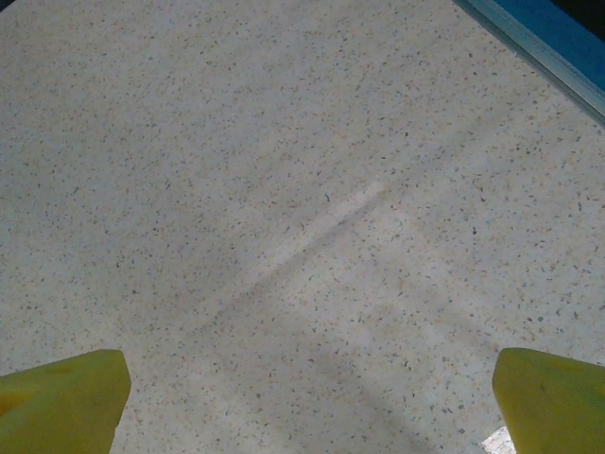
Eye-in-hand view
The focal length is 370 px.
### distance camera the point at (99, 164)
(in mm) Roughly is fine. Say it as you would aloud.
Three hundred seventy-one millimetres.

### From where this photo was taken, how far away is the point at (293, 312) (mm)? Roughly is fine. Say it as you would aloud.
Two hundred ninety-nine millimetres.

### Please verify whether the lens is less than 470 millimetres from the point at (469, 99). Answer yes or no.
Yes.

